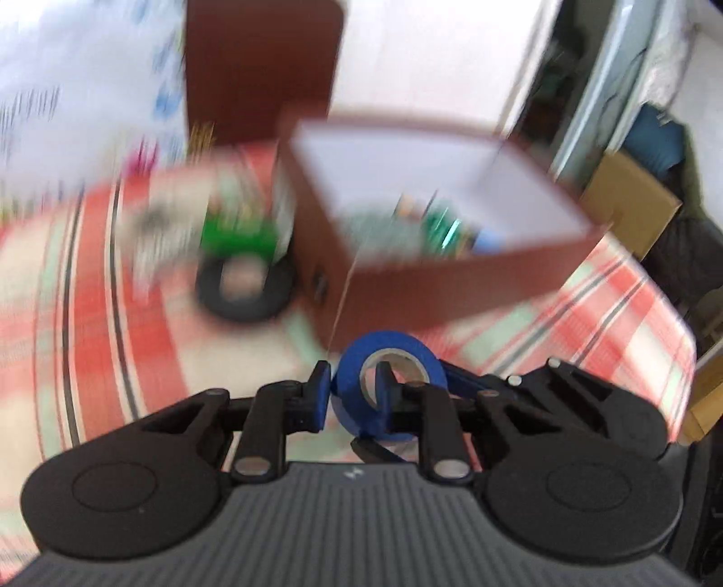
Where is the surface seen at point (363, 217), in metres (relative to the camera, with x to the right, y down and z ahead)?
(0.010, -0.058, 0.262)

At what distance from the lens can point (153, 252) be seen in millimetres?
231

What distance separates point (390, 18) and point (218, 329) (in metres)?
0.477

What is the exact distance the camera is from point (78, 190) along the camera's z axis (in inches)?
11.78

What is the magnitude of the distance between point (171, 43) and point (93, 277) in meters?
0.259

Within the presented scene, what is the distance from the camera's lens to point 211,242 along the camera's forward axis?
23.8cm

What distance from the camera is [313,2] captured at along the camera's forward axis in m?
0.298

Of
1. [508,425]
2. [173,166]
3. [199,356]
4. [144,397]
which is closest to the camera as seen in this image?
[508,425]

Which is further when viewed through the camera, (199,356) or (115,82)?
(115,82)

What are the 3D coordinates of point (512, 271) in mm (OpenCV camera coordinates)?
(116, -14, 223)

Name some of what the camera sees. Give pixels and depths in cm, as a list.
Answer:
- cardboard box (633, 212): 90.9 cm
- black tape roll (244, 289): 23.7 cm
- blue tape roll (348, 398): 13.0 cm
- tall brown panel (262, 68): 33.6 cm
- open brown box (429, 289): 19.7 cm

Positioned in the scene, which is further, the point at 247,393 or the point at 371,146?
the point at 371,146

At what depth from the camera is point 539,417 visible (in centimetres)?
7.3

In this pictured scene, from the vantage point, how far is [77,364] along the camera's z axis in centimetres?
17.6

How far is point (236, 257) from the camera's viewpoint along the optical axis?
0.819ft

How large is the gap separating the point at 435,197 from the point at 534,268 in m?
0.186

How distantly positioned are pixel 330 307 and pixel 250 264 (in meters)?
0.088

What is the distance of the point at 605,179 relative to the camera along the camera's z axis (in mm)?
961
